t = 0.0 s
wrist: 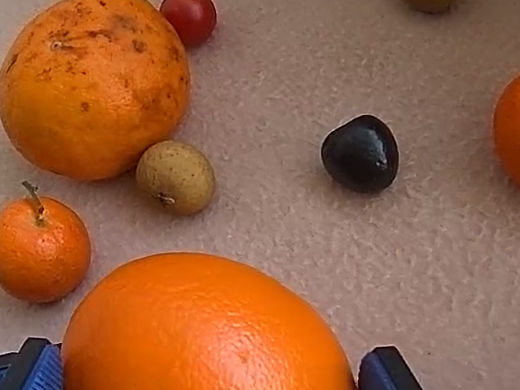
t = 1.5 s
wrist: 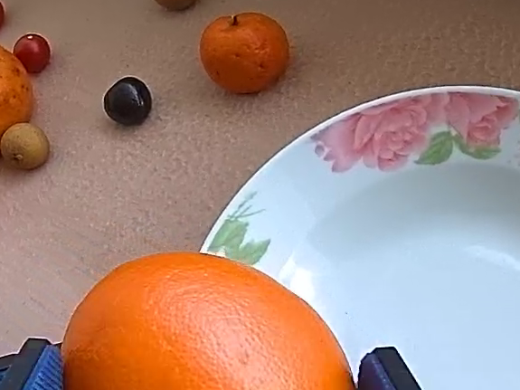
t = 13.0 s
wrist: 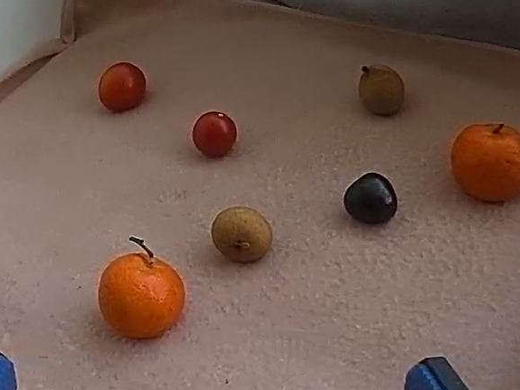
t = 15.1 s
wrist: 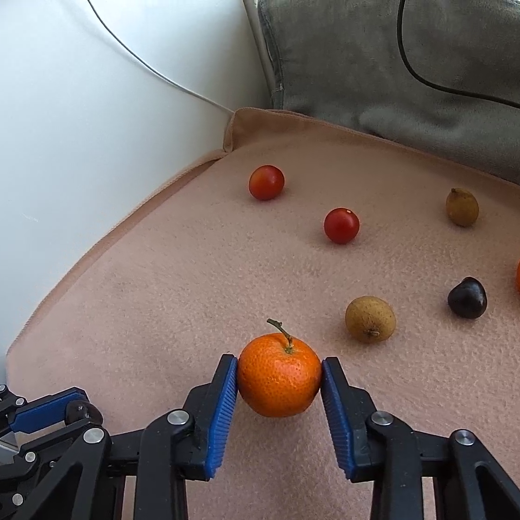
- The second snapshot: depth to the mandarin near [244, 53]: 23.7 cm
